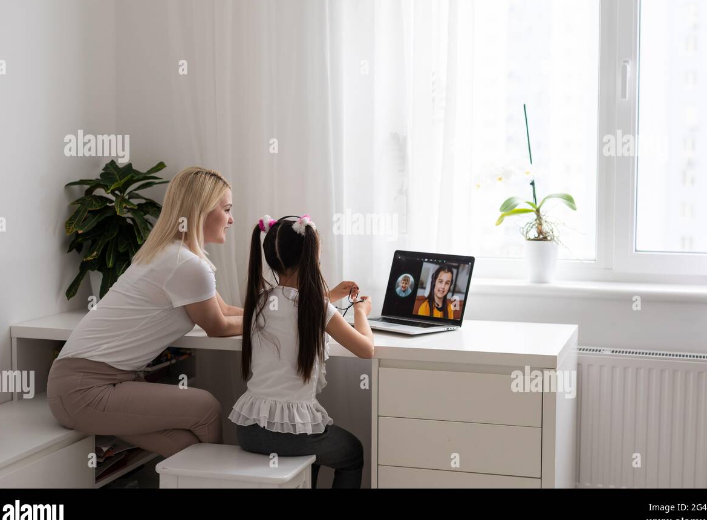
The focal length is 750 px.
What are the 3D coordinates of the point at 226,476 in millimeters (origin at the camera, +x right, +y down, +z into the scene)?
(-306, 523, 1824)

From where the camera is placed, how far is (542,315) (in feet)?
8.30

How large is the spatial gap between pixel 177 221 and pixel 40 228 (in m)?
0.67

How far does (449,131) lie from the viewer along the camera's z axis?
2.45 meters

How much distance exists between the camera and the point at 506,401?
6.26 feet

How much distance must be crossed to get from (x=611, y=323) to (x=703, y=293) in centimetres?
30

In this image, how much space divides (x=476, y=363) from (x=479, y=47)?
4.06ft

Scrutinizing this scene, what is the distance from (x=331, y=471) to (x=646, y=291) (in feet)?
4.11

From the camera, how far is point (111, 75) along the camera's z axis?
9.27ft

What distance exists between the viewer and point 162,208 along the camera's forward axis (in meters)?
2.16

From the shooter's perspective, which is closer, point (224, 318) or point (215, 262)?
point (224, 318)

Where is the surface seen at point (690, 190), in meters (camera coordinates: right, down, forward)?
(1.12, -0.23, 2.49)

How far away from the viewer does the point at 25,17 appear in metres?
2.45

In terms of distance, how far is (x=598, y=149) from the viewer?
2.56 metres

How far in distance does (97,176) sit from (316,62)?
0.94 m

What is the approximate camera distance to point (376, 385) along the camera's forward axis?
6.66ft

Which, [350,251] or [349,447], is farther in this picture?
[350,251]

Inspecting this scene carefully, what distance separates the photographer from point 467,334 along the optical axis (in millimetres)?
2179

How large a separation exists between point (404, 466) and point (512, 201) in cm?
102
